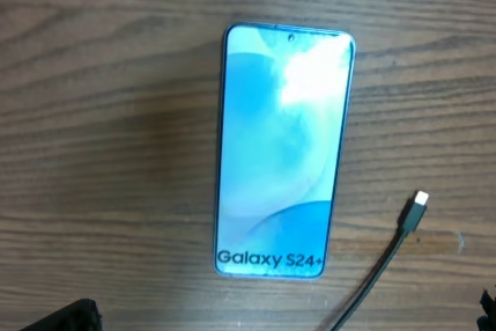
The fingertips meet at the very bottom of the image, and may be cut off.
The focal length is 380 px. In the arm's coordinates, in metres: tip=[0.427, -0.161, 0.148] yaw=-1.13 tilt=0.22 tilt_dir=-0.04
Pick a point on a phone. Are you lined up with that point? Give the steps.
Phone: at (288, 64)
Going straight down, the gripper lands at: (257, 180)
Error right in the picture ≈ 0.017 m
Error up in the picture ≈ 0.069 m
Picture right, in the arm's axes = (cos(yaw), sin(yaw)) = (cos(-1.13), sin(-1.13)) = (0.427, -0.904)
Picture up, in the arm's axes = (-sin(yaw), cos(yaw)) = (0.904, 0.427)
Move = error right × picture right + error up × picture up = 0.017 × (0.427, -0.904) + 0.069 × (0.904, 0.427) = (0.070, 0.014) m
Target = tip + move = (0.427, -0.161) + (0.070, 0.014) = (0.497, -0.147) m
Distance to move = √(0.070² + 0.014²) = 0.071 m
Lined up (within 0.02 m)? 0.071 ≥ 0.02, so no
